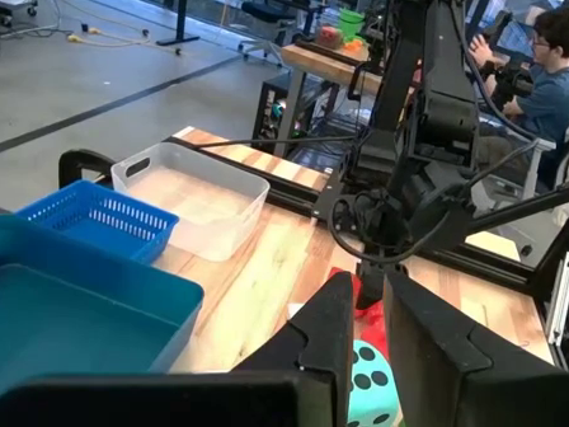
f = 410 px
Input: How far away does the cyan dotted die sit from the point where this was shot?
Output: Somewhere near 37.8 cm.
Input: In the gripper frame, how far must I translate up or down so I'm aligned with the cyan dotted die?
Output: Jog 22.6 cm down.
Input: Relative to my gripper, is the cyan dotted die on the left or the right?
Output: Going by the photo, right.
